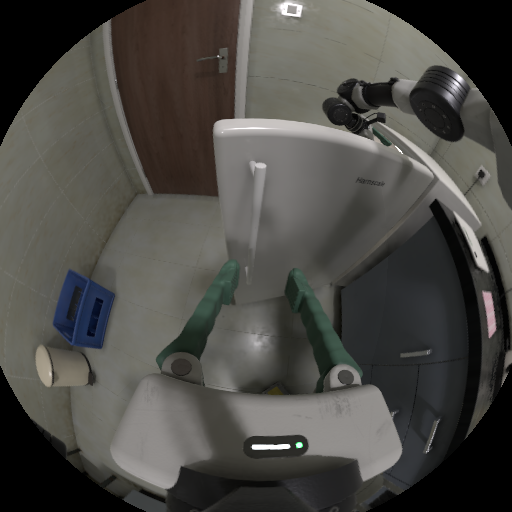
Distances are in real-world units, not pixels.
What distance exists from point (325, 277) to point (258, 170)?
0.71m

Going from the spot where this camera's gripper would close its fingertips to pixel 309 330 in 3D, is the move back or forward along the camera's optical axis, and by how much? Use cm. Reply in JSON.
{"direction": "back", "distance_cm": 6.4}

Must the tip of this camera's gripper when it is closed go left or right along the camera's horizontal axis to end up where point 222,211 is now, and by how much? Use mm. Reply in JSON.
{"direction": "left", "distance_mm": 61}

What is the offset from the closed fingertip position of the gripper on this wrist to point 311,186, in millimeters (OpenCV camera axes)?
(80, -133, 63)

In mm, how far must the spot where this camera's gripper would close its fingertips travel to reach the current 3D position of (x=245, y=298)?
598

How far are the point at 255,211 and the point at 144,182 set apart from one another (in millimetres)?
1453

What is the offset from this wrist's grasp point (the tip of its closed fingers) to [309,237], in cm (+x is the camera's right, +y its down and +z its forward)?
(11.9, -6.8, 20.5)

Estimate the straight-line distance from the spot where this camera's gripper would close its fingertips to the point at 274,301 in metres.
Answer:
0.77

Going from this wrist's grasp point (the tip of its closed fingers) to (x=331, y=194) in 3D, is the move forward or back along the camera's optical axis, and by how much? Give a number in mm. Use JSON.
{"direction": "forward", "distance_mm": 86}

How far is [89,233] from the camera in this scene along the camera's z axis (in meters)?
0.79

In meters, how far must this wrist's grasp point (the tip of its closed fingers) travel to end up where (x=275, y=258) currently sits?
0.27

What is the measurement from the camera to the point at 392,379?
0.30 m

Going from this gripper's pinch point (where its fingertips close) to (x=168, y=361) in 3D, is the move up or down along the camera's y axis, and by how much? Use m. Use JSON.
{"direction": "down", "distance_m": 0.023}

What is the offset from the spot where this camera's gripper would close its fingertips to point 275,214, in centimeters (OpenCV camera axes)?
(2.6, -9.6, 10.9)

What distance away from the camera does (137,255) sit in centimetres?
96.9

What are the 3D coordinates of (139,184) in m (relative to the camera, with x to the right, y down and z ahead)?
(-1.057, -0.648, 1.168)

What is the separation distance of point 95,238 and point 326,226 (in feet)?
4.85

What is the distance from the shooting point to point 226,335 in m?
0.79

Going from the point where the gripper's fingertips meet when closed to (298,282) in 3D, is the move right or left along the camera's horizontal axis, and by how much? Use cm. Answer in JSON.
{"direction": "right", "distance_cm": 3.2}

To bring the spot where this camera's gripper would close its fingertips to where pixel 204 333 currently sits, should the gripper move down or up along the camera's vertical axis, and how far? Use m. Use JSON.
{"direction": "down", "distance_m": 0.022}
